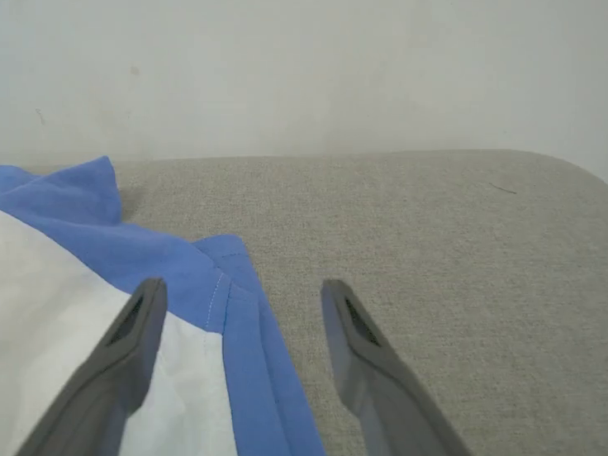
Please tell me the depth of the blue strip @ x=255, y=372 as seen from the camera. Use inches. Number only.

7.3

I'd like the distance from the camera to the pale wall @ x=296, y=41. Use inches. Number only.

17.3

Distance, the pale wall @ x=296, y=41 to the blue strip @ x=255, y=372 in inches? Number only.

14.4

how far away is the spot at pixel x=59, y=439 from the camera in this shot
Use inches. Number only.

2.3

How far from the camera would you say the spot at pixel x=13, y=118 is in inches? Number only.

17.7

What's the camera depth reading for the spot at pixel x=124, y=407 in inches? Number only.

2.9

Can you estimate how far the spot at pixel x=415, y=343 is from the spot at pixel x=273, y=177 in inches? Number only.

7.4

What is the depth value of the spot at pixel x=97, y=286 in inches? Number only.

8.0

